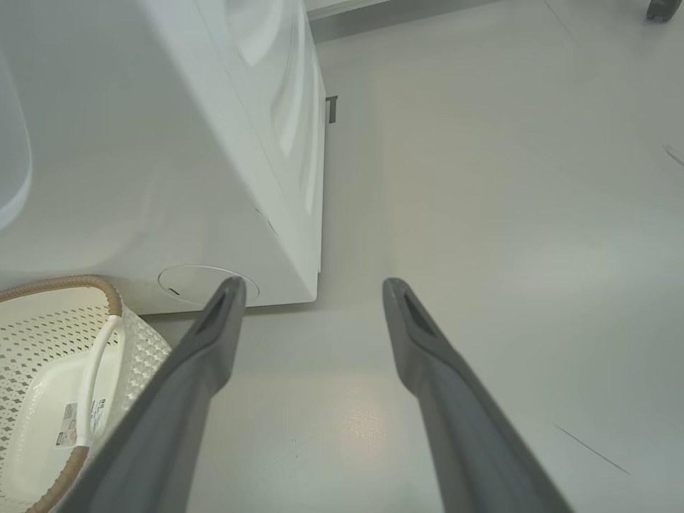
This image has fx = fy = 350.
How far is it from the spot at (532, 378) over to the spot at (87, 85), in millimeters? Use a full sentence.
Measured in 3D, the distance from the spot at (532, 378) to the spot at (87, 85) is 424 millimeters.
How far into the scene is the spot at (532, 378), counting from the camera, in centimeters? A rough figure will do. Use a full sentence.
The spot at (532, 378) is at a depth of 35 centimeters.
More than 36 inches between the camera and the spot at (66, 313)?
No.
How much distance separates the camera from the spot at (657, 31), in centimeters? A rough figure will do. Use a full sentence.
Seen from the camera, the spot at (657, 31) lies at a depth of 64 centimeters.
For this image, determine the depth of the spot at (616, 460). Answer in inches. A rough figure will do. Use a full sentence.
Along the camera's viewing axis, the spot at (616, 460) is 12 inches out.
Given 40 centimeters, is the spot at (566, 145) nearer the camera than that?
No.
